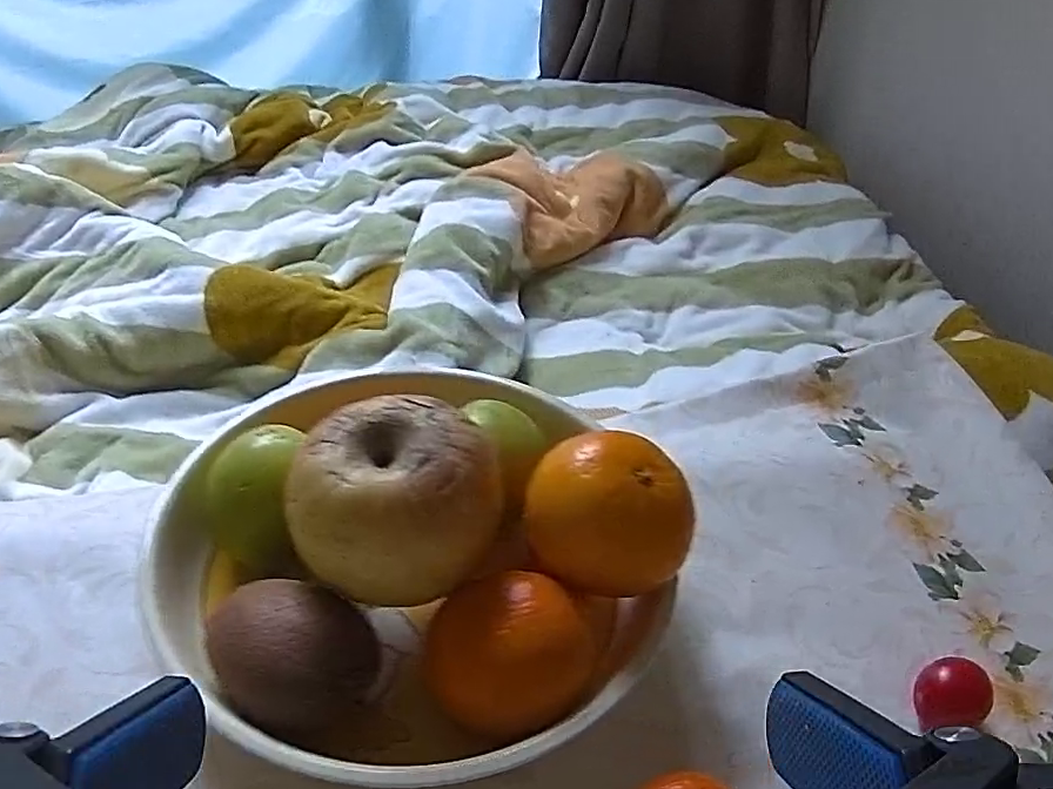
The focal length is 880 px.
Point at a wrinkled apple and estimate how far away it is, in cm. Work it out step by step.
Location: (393, 499)
Edges: (345, 594), (442, 401)
Size in pixels = √((442 − 345)² + (594 − 401)²) = 216 px
Real size ≈ 6.9 cm
Distance from the camera = focal length × real size ÷ size in pixels = 880 × 6.9 ÷ 216 = 28.1 cm
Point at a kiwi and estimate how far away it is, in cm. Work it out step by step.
Location: (293, 652)
Edges: (224, 691), (362, 611)
Size in pixels = √((362 − 224)² + (691 − 611)²) = 160 px
Real size ≈ 5.2 cm
Distance from the camera = focal length × real size ÷ size in pixels = 880 × 5.2 ÷ 160 = 28.6 cm
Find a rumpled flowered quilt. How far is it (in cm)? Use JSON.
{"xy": [75, 299], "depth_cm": 74.6}
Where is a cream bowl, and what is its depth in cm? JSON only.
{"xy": [169, 593], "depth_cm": 30.1}
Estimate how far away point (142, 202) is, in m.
0.91
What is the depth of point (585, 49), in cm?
128.5
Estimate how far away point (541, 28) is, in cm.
131.3
